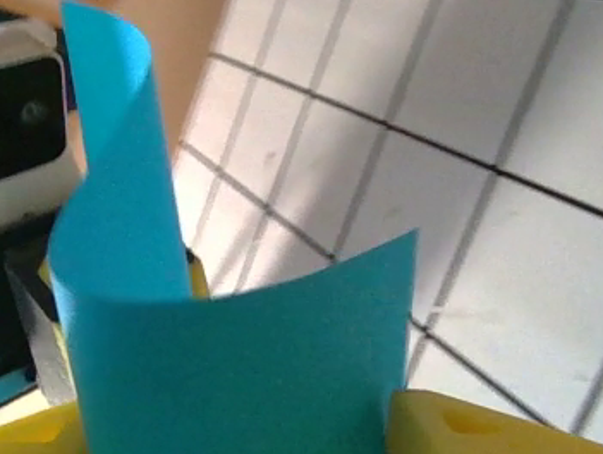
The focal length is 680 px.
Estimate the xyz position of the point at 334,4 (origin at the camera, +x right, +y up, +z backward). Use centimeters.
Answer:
(2.6, 17.8, -53.7)

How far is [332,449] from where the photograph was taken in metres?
0.084

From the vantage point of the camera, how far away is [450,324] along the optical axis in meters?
0.390

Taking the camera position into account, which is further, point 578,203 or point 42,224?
point 578,203

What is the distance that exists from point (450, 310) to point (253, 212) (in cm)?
23.2

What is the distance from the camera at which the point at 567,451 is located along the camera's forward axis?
0.076m

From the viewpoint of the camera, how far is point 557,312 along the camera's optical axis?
1.116ft

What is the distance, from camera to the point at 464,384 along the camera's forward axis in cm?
37.6

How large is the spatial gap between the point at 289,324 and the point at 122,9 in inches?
27.60

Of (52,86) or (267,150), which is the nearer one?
(52,86)

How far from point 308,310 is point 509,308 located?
1.007 ft

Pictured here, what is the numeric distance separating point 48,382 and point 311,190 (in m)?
0.325

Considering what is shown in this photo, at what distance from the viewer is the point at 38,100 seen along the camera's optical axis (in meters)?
0.208

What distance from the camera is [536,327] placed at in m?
0.347

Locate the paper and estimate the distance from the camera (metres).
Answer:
(215,396), 0.074 metres

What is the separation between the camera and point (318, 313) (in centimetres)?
7.6

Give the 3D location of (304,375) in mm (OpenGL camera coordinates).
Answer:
(0, -17, -78)
